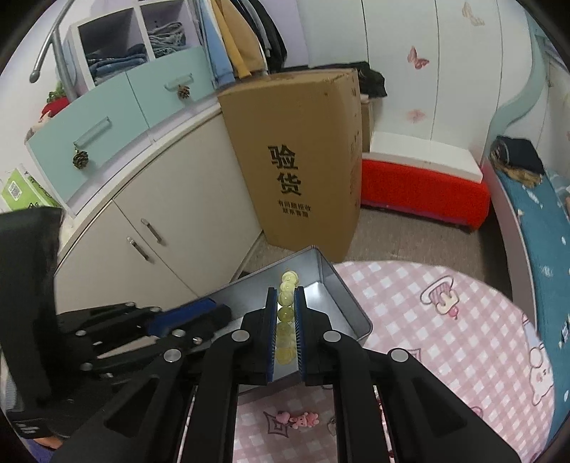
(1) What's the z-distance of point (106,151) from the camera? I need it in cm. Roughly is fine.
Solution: 45 cm
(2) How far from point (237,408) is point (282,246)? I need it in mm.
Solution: 1053 mm
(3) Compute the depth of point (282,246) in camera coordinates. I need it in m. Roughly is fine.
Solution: 1.21 m
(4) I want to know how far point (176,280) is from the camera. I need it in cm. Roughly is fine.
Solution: 72 cm
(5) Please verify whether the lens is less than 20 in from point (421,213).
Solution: No
